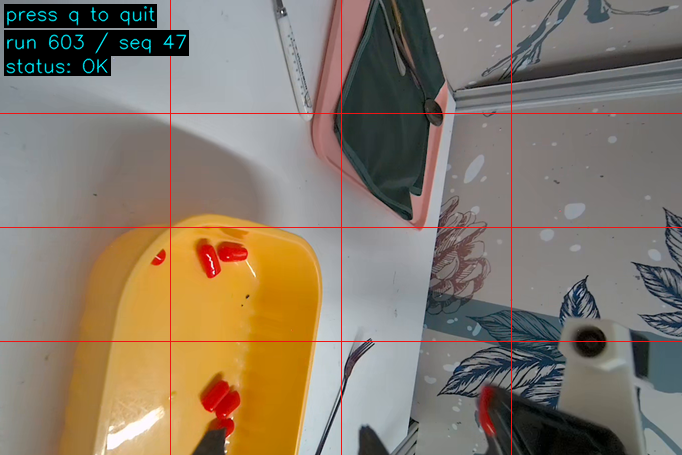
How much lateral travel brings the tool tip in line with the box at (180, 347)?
Left: 8.1 cm
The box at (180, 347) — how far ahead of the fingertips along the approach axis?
Approx. 12.7 cm
